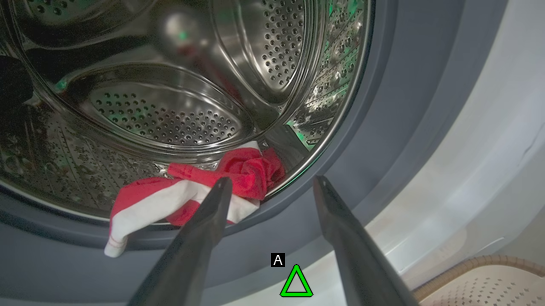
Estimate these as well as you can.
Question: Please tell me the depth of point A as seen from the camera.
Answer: approximately 17.0 centimeters

